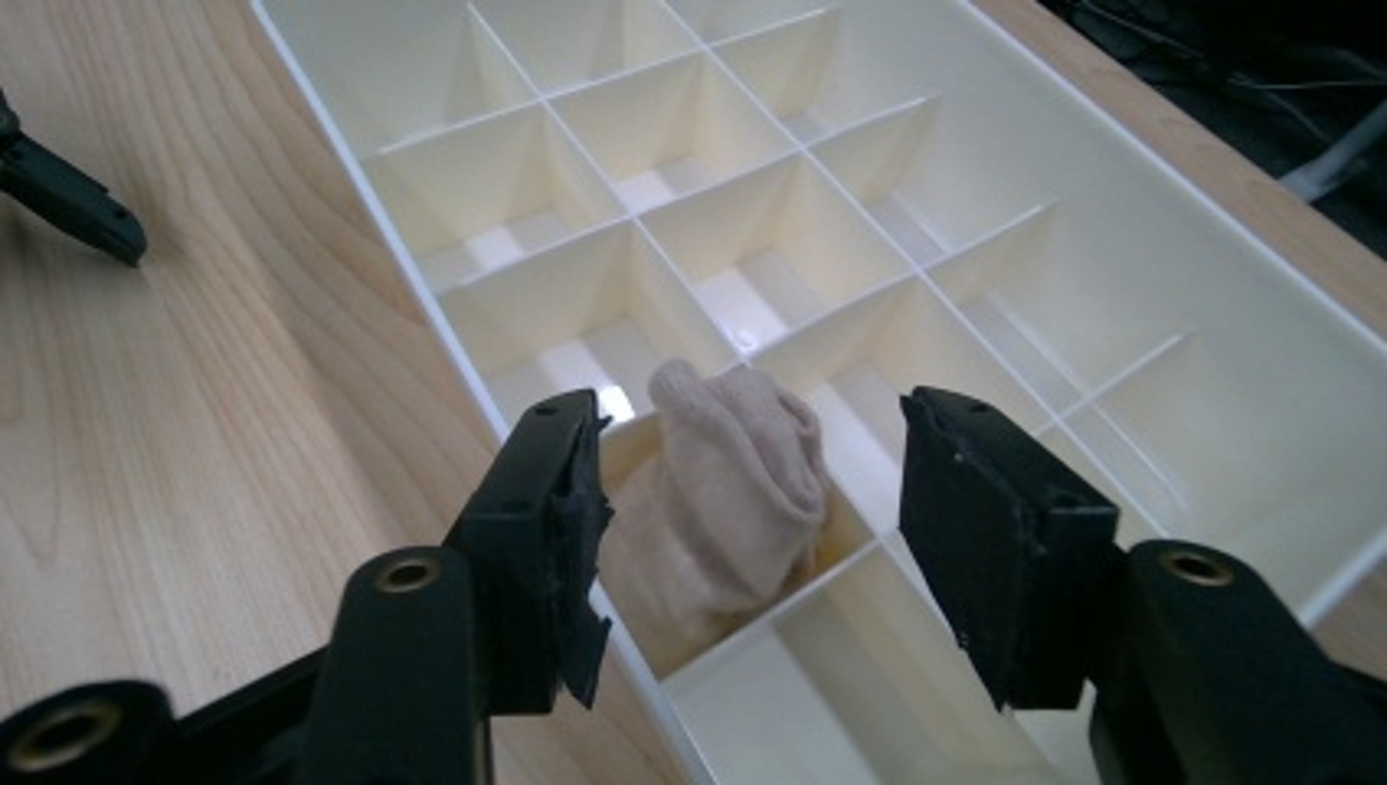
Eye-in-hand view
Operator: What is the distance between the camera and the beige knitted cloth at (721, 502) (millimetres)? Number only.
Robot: 155
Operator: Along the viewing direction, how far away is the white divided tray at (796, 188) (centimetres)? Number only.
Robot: 24.0
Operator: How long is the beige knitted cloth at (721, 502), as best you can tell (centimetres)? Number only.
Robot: 7.5
